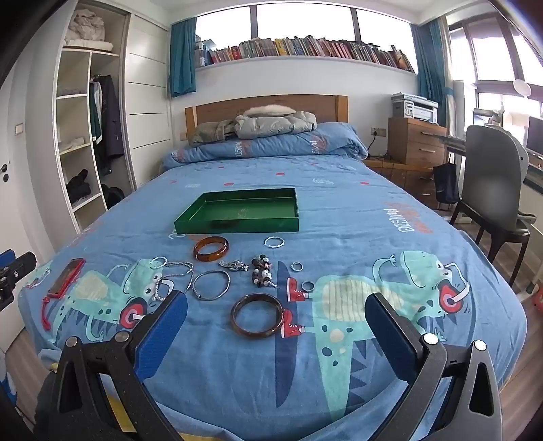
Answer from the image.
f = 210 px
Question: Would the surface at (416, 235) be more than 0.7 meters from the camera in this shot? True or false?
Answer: false

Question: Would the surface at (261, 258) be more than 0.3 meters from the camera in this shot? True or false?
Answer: true

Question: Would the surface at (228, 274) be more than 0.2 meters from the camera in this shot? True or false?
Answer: true

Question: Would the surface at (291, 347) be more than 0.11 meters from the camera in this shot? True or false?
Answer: true

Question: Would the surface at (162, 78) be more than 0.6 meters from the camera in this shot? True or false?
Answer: true

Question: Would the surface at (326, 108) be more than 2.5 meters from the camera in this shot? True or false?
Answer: false

